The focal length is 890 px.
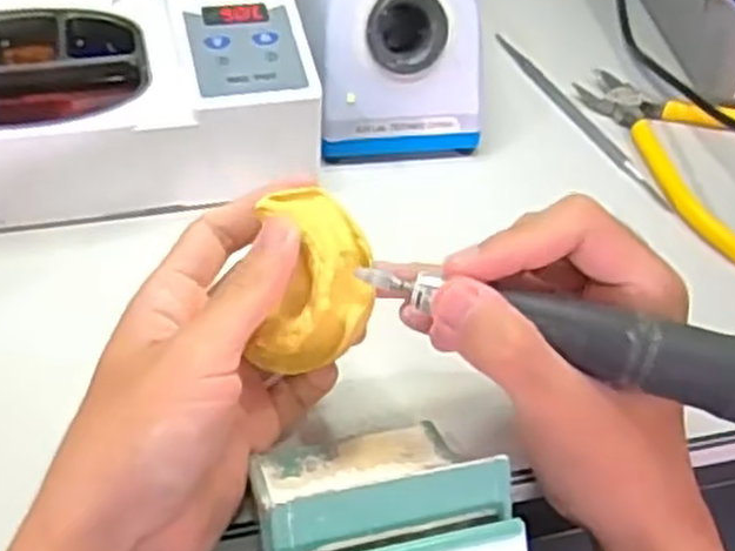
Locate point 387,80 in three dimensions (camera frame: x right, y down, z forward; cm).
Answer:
(1.0, -9.4, 45.4)

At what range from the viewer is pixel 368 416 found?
0.37m

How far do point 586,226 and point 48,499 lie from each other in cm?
19.0

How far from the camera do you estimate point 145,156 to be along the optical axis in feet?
1.35

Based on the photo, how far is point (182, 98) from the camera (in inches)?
16.25

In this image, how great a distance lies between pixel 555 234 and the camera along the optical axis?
28.9 centimetres

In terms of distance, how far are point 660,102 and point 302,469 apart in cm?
31.7

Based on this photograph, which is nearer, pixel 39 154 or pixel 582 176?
pixel 39 154

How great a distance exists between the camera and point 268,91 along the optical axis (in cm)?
41.3

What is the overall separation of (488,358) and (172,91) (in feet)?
0.71

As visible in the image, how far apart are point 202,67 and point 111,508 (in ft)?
0.74

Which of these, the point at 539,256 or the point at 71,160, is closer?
the point at 539,256

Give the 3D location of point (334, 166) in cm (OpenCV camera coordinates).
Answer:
(-1.7, -5.5, 47.2)

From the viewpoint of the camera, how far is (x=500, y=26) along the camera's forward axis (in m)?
0.57

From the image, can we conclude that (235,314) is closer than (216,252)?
Yes

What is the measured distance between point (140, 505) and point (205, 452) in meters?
0.03

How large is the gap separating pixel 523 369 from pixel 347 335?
66 mm

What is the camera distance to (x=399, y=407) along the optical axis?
1.207 ft

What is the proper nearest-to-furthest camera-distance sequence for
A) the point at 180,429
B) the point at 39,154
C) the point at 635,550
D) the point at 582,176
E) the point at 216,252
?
the point at 180,429, the point at 635,550, the point at 216,252, the point at 39,154, the point at 582,176

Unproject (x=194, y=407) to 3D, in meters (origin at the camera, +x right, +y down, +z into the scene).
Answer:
(-0.054, 0.041, 0.275)

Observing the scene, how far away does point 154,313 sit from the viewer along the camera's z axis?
0.31m

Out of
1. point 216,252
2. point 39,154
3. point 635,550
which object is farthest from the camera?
point 39,154

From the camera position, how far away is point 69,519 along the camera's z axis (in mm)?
266
